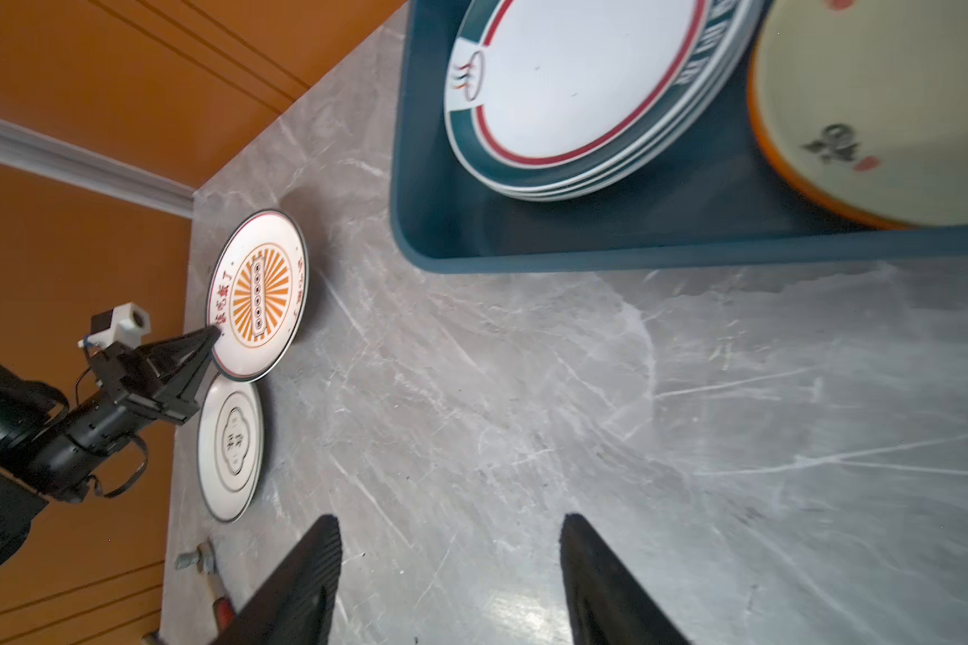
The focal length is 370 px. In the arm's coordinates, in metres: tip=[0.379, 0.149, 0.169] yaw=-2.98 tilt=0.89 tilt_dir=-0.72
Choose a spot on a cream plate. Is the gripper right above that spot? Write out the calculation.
Cream plate: pixel (872, 79)
Going straight down, the gripper lands at: (613, 453)
Offset right in the picture ≈ 0.121 m
Offset up in the picture ≈ 0.153 m
Picture right, in the arm's axes = (cos(yaw), sin(yaw)) = (cos(-2.98), sin(-2.98)) = (-0.987, -0.161)
Picture up, in the arm's axes = (-sin(yaw), cos(yaw)) = (0.161, -0.987)
Move = offset right × picture right + offset up × picture up = 0.121 × (-0.987, -0.161) + 0.153 × (0.161, -0.987) = (-0.095, -0.170) m
Target = tip + move = (0.379, 0.149) + (-0.095, -0.170) = (0.284, -0.021) m
Distance to move = √((-0.095)² + (-0.170)²) = 0.195 m
Lined up (within 0.02 m)? 0.195 ≥ 0.02, so no
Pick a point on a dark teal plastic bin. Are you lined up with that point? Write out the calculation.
Dark teal plastic bin: pixel (706, 208)
Going straight down, the gripper lands at: (613, 453)
Offset right in the picture ≈ 0.059 m
Offset up in the picture ≈ 0.122 m
Picture right, in the arm's axes = (cos(yaw), sin(yaw)) = (cos(-2.98), sin(-2.98)) = (-0.987, -0.161)
Picture up, in the arm's axes = (-sin(yaw), cos(yaw)) = (0.161, -0.987)
Move = offset right × picture right + offset up × picture up = 0.059 × (-0.987, -0.161) + 0.122 × (0.161, -0.987) = (-0.039, -0.130) m
Target = tip + move = (0.379, 0.149) + (-0.039, -0.130) = (0.340, 0.019) m
Distance to move = √((-0.039)² + (-0.130)²) = 0.136 m
Lined up (within 0.02 m)? 0.136 ≥ 0.02, so no
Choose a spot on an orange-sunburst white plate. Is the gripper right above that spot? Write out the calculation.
Orange-sunburst white plate: pixel (257, 295)
Going straight down, the gripper lands at: (613, 453)
Offset right in the picture ≈ -0.362 m
Offset up in the picture ≈ 0.136 m
Picture right, in the arm's axes = (cos(yaw), sin(yaw)) = (cos(-2.98), sin(-2.98)) = (-0.987, -0.161)
Picture up, in the arm's axes = (-sin(yaw), cos(yaw)) = (0.161, -0.987)
Move = offset right × picture right + offset up × picture up = -0.362 × (-0.987, -0.161) + 0.136 × (0.161, -0.987) = (0.379, -0.076) m
Target = tip + move = (0.379, 0.149) + (0.379, -0.076) = (0.758, 0.073) m
Distance to move = √(0.379² + (-0.076)²) = 0.387 m
Lined up (within 0.02 m)? 0.387 ≥ 0.02, so no
